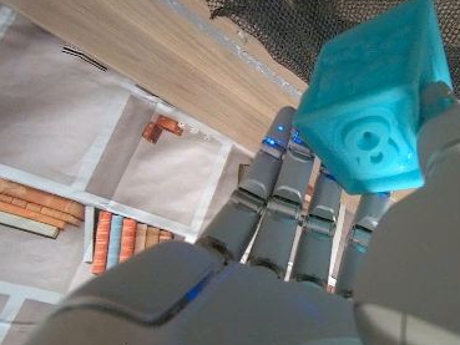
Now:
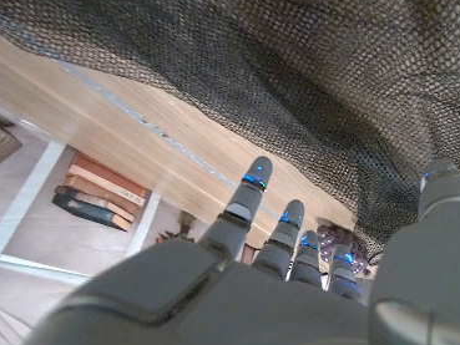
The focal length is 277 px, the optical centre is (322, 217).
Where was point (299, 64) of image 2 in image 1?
out of view
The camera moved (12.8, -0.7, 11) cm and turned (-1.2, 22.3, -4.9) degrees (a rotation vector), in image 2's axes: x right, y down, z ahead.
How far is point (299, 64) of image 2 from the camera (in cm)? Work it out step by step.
In image 1: out of view, so can't triangulate
Depth by eye ≈ 19.5 cm
